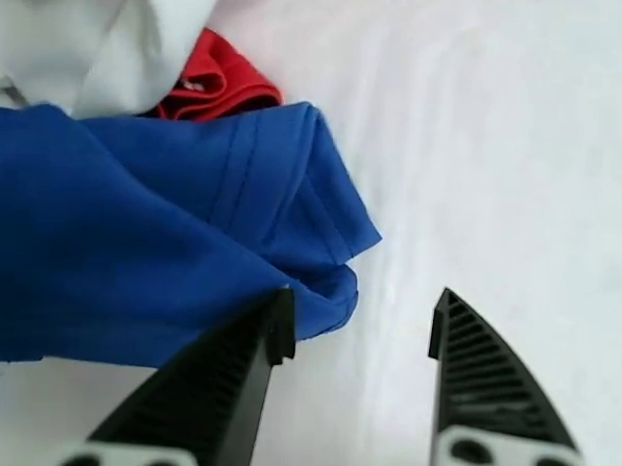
Is it the blue shirt at (138,239) or the spot at (427,69) that's farther from the camera? the spot at (427,69)
Calculate the distance from the spot at (386,305) to the blue shirt at (138,239). 0.094 m
Estimate the true distance between the spot at (172,371) and the spot at (62,131). 0.054 m
Which is the more faraway one, the spot at (272,88) or the spot at (172,371)? the spot at (272,88)
Farther one, the spot at (239,288) or the spot at (62,131)? the spot at (239,288)
